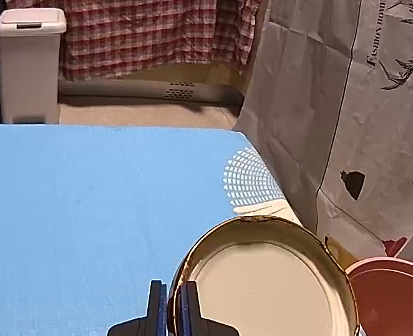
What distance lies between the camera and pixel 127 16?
1112mm

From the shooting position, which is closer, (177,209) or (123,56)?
(177,209)

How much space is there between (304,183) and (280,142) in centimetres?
17.0

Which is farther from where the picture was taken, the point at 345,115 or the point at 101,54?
the point at 101,54

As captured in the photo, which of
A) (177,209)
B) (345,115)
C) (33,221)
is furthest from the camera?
(345,115)

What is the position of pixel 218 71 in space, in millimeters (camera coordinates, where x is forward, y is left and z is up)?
(1351, -44, 346)

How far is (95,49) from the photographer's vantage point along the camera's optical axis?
3.707 ft

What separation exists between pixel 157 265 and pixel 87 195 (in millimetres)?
119

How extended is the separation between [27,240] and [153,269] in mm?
120

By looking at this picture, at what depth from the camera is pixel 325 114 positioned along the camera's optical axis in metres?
0.82

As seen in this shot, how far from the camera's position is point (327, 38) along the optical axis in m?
0.80

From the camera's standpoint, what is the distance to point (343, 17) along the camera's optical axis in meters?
0.72

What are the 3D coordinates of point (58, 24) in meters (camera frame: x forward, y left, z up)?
(0.879, 0.366, 0.371)

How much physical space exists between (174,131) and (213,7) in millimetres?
764

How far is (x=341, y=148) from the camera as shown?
2.476 feet

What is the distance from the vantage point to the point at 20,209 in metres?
0.35

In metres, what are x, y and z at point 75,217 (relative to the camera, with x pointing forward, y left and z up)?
(0.362, 0.129, -0.048)

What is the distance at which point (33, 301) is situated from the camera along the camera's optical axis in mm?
269

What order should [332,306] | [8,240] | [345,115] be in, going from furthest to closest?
[345,115] > [8,240] > [332,306]

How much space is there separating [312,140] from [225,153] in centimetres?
41.8

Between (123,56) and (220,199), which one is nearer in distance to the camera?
(220,199)

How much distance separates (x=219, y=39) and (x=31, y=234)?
1083 mm

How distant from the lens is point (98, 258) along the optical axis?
0.33m
